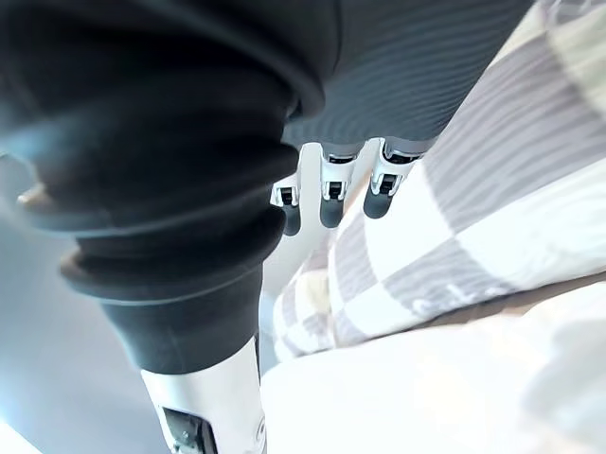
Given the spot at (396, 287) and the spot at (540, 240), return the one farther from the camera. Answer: The spot at (396, 287)
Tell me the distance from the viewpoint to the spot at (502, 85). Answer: 262 millimeters
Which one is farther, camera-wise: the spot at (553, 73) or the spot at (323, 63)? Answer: The spot at (553, 73)
